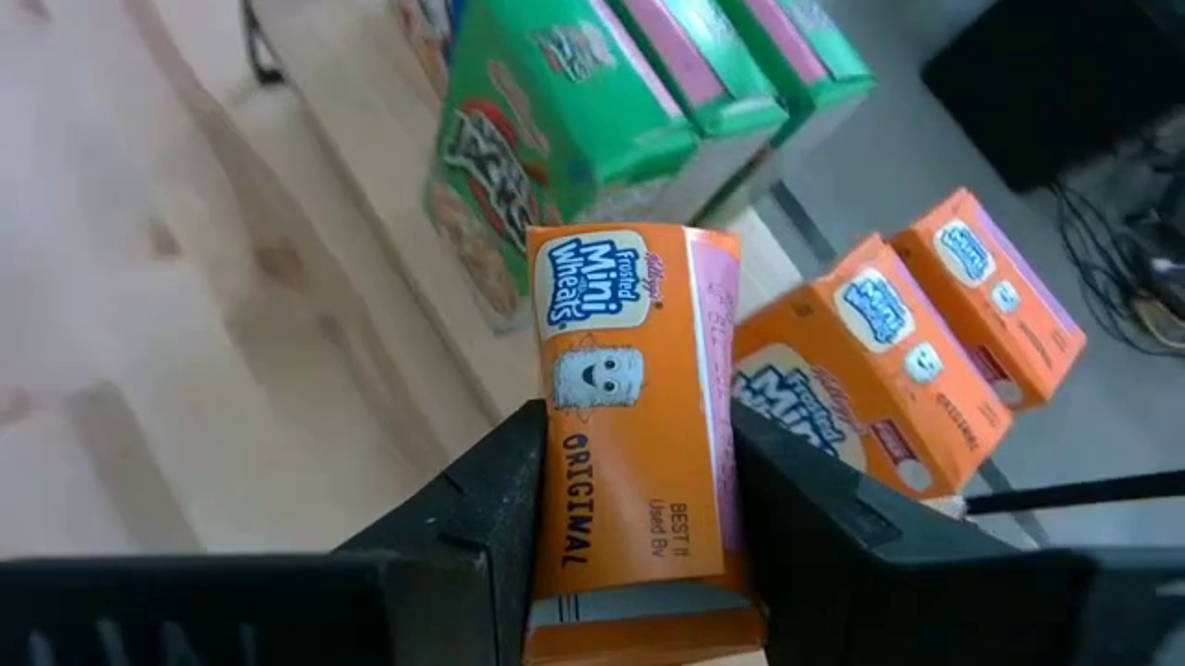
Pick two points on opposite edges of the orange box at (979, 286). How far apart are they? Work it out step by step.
Physical span ≈ 6.9 cm
Endpoints: (924, 218), (1057, 384)
Span in the image = √((1057 - 924)² + (384 - 218)²) = 213 px
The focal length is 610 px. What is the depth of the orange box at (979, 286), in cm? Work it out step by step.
Depth = focal length × physical span / span in the image = 610 × 6.9 / 213 = 19.8 cm
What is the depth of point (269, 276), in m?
0.286
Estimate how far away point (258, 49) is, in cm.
32.6
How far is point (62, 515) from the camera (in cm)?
22.5
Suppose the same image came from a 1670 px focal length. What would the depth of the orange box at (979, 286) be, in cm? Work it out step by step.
Depth = focal length × physical span / span in the image = 1670 × 6.9 / 213 = 54.1 cm
